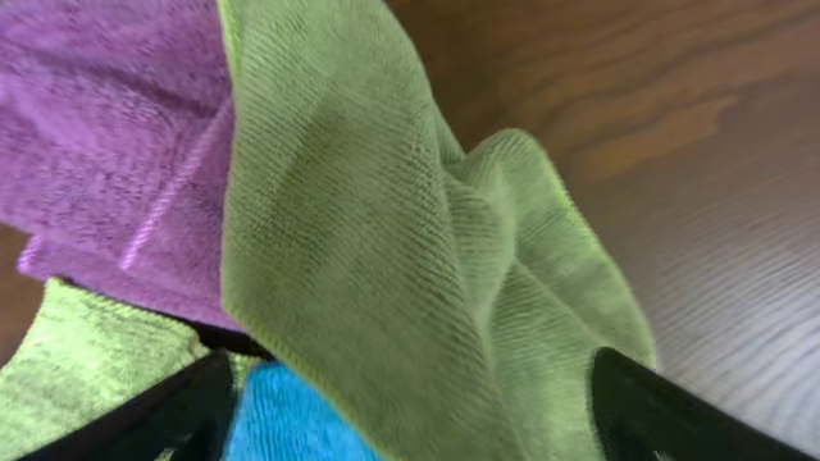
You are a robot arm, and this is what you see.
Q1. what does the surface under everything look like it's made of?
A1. it looks like dark brown wood, with a visible grain.

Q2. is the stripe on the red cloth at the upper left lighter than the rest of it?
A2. the cloth at the upper left is actually purple, not red, and it does have a lighter stripe.

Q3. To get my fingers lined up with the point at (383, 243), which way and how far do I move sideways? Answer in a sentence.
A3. Seen from the wrist camera, the point at (383, 243) is offset from the fingertips by 6 millimetres left.

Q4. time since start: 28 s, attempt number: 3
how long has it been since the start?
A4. it's been 28 seconds since the start.

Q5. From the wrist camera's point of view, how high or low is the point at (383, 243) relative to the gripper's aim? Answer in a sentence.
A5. For the arm to point straight at the point at (383, 243), its up/down shift in the gripper's own frame is 22 millimetres up.

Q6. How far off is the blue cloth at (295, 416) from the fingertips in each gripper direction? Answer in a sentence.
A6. The hand-frame displacement from the fingertips to the blue cloth at (295, 416) is 35 millimetres left, 37 millimetres down and 22 millimetres forward.

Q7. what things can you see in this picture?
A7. there are green, purple and blue cloths on a brown wood-look surface, plus two dark gripper tips at the bottom.

